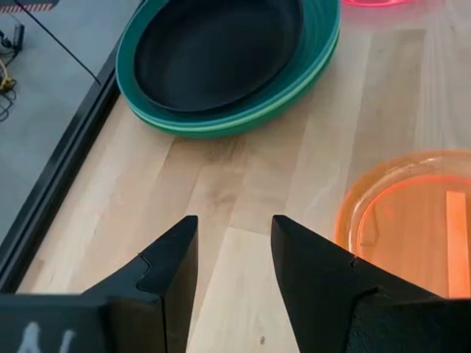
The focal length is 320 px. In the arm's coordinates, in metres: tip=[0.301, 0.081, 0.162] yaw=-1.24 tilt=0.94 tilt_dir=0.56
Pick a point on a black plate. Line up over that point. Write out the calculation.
Black plate: at (219, 49)
Spot straight below the gripper: (283, 312)
Gap right in the image ≈ -0.034 m
Gap up in the image ≈ 0.274 m
Image right, in the arm's axes = (cos(yaw), sin(yaw)) = (cos(-1.24), sin(-1.24)) = (0.325, -0.946)
Image up, in the arm's axes = (-sin(yaw), cos(yaw)) = (0.946, 0.325)
Move = gap right × image right + gap up × image up = -0.034 × (0.325, -0.946) + 0.274 × (0.946, 0.325) = (0.248, 0.121) m
Target = tip + move = (0.301, 0.081) + (0.248, 0.121) = (0.549, 0.202) m
Length of the move = √(0.248² + 0.121²) = 0.276 m
Already lined up (within 0.02 m)? 0.276 ≥ 0.02, so no
